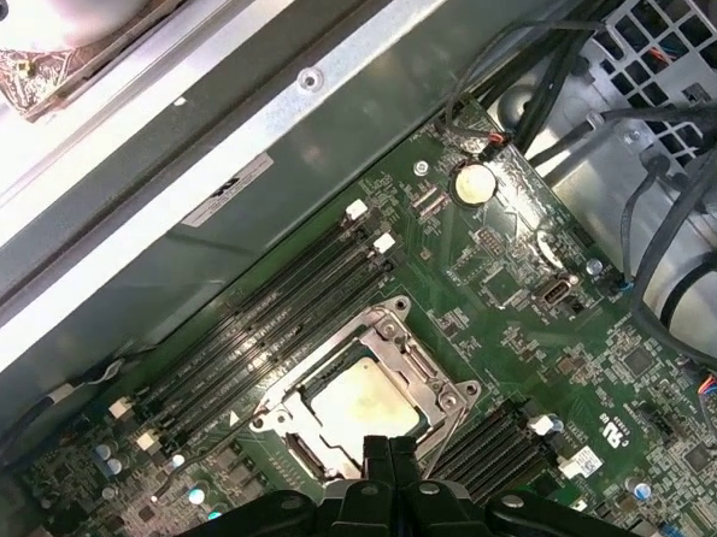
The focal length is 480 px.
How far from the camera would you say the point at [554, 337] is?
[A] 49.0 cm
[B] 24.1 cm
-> B
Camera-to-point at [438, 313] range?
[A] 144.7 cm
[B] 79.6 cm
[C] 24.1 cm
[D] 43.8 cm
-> C
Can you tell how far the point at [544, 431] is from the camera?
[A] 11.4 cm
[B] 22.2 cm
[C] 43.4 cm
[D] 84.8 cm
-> B
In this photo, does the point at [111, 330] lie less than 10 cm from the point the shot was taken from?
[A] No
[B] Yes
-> A
